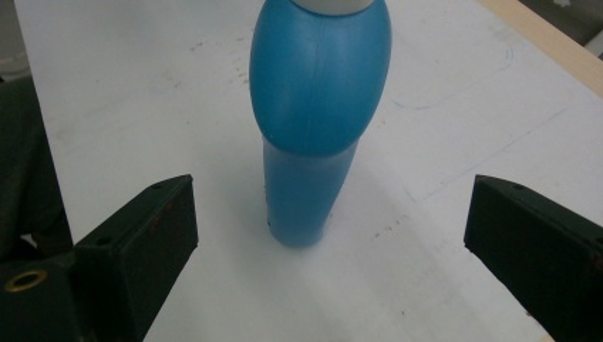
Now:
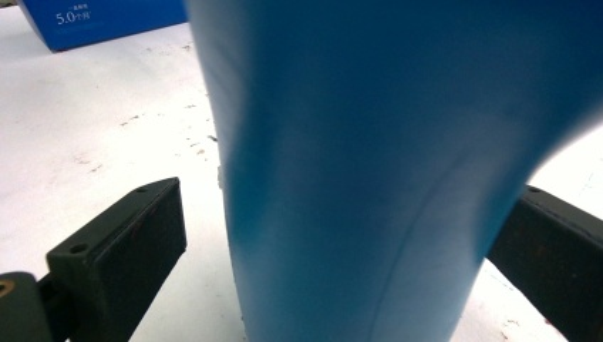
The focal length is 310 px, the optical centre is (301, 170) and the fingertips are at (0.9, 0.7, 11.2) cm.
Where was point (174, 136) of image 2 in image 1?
[228, 65]
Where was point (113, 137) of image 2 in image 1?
[186, 60]
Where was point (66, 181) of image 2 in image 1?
[159, 92]
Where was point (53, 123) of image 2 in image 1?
[143, 41]
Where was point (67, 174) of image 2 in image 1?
[158, 87]
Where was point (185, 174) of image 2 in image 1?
[233, 102]
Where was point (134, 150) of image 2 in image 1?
[201, 73]
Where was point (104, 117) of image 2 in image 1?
[178, 42]
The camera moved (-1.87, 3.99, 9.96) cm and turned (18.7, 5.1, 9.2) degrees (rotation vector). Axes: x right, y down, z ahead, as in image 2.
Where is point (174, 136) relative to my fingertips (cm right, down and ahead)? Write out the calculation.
Match in image 1: (228, 65)
Lens distortion: small
Without the rotation = (228, 65) rotated by (-18.7, -5.1, -9.2) degrees = (195, 183)
Disparity in y = 183 - 136 = 47 px
Pixels from centre = 183 - 170 = 13 px
Depth = (focal length × move down - pixels from centre × move ahead) / disparity = (310 × 3.99 - 13 × 9.96) / 47 = (1236.9 - 129.48) / 47 = 1107.42 / 47 = 23.6 cm
Right of the camera = (x - centre x) × depth / focal length = (174 - 301) × 23.6 / 310 = -9.7 cm
Down from the camera = (y - centre y) × depth / focal length = (136 - 170) × 23.6 / 310 = -2.6 cm
Offset = (right, down, depth) - fingertips = (-9.7, -2.6, 23.6) - (0.9, 0.7, 11.2) = (-10.6, -3.3, 12.4) cm
Would closing now pinch that exact spot? no
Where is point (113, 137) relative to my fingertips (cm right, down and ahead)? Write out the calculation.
Match in image 1: (186, 60)
Lens distortion: small
Without the rotation = (186, 60) rotated by (-18.7, -5.1, -9.2) degrees = (152, 184)
Disparity in y = 184 - 137 = 47 px
Pixels from centre = 184 - 170 = 14 px
Depth = (focal length × move down - pixels from centre × move ahead) / disparity = (310 × 3.99 - 14 × 9.96) / 47 = (1236.9 - 139.44) / 47 = 1097.46 / 47 = 23.4 cm
Right of the camera = (x - centre x) × depth / focal length = (113 - 301) × 23.4 / 310 = -14.2 cm
Down from the camera = (y - centre y) × depth / focal length = (137 - 170) × 23.4 / 310 = -2.5 cm
Offset = (right, down, depth) - fingertips = (-14.2, -2.5, 23.4) - (0.9, 0.7, 11.2) = (-15.1, -3.2, 12.2) cm
Would closing now pinch that exact spot? no
